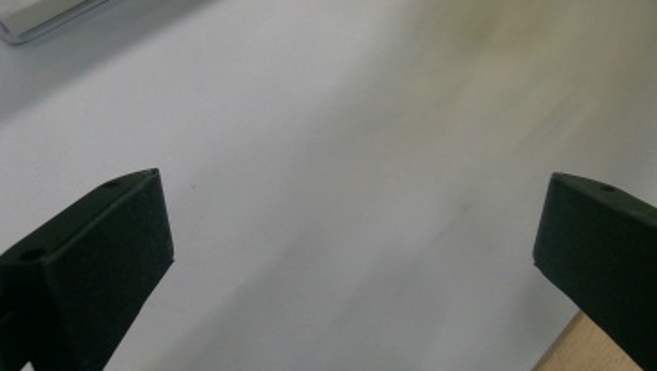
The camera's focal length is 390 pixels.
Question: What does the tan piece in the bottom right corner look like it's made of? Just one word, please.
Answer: Wood

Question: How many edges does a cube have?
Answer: Twelve edges

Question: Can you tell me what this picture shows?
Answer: Two dark gripper fingers reach in from the sides over a mostly empty pale surface, with part of a whitish object in the top left corner and a bit of tan in the bottom right.

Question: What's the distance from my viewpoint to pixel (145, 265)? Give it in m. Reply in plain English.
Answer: Maybe 0.084m.

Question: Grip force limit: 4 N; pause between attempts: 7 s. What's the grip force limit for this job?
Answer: The grip force limit is 4 N.

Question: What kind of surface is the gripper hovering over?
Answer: A plain, pale grey-white surface

